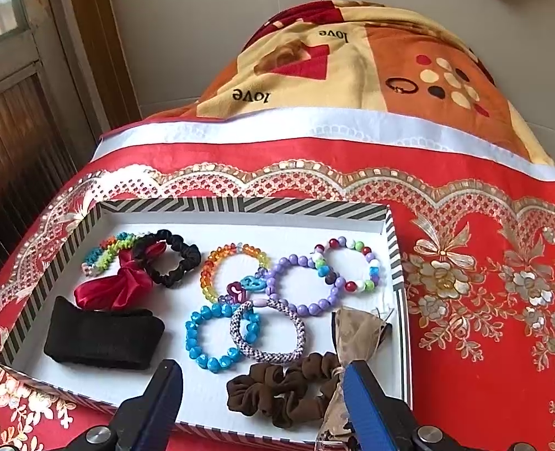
Q1. Which is more close to camera, the spot at (94, 302) or the spot at (327, 217)? Reply in plain English.
A1. Between the spot at (94, 302) and the spot at (327, 217), the one closer to the camera is the spot at (94, 302).

Q2. How far into the scene is the spot at (381, 135), counting from the camera? Reply in plain English.
A2. The estimated depth of the spot at (381, 135) from the camera is 38.9 cm.

Q3. is the spot at (524, 231) nearer to camera compared to the spot at (38, 309)
Reply YES or NO.
A3. NO

Q4. Depth estimate for the spot at (28, 180), please. Reply in plain English.
A4. The camera sees the spot at (28, 180) at a depth of 51.3 cm.

